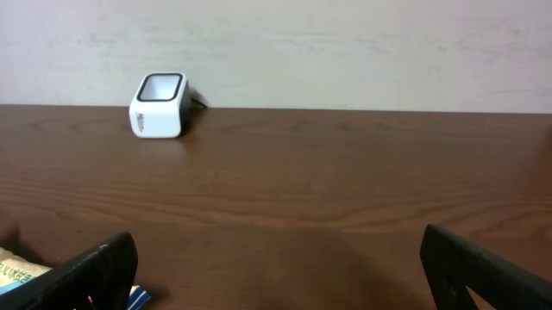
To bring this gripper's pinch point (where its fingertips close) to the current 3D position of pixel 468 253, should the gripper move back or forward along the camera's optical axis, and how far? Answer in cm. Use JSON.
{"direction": "back", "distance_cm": 2.3}

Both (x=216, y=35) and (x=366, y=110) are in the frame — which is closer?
(x=216, y=35)

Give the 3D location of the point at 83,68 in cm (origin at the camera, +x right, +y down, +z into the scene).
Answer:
(-40.7, -18.3, 59.3)

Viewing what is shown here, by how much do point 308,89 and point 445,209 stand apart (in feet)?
1.125

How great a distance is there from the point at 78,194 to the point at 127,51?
0.331 metres

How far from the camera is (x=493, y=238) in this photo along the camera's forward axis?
30.1 centimetres

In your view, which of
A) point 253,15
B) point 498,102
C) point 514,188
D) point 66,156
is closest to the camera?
point 514,188

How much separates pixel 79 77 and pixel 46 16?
12.2 centimetres

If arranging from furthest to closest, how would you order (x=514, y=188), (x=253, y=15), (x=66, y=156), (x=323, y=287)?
1. (x=253, y=15)
2. (x=66, y=156)
3. (x=514, y=188)
4. (x=323, y=287)

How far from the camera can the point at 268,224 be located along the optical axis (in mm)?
322

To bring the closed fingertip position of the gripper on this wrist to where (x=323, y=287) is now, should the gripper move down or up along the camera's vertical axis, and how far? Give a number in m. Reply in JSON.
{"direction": "down", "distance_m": 0.088}

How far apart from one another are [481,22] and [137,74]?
2.194 ft

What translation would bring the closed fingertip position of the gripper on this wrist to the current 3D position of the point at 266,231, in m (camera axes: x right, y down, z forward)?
(-0.008, 0.052, 0.219)

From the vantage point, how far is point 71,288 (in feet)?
0.204

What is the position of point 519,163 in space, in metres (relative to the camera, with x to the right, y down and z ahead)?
(0.375, 0.014, 0.422)

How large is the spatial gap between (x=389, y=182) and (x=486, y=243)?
12.6 cm

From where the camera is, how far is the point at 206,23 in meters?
0.529

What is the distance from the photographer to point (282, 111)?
595 millimetres

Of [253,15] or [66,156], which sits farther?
[253,15]

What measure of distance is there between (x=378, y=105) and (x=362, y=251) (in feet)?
1.247

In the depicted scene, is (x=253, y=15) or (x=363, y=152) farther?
(x=253, y=15)

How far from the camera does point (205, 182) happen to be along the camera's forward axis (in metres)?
0.391

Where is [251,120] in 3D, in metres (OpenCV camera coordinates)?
(-0.044, -0.065, 0.556)

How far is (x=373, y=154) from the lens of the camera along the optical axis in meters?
0.447

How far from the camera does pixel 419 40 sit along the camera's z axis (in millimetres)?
514

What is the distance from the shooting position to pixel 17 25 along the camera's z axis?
55.8 centimetres

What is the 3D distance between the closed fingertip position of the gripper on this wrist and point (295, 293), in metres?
0.181
